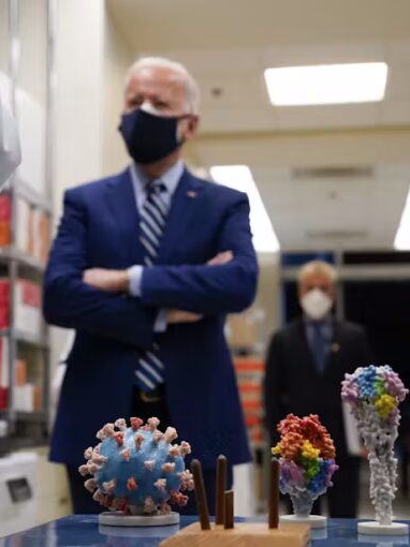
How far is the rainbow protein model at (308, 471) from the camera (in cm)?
125.8
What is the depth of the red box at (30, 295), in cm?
437.9
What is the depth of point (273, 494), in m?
1.104
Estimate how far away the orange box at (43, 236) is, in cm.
451.6
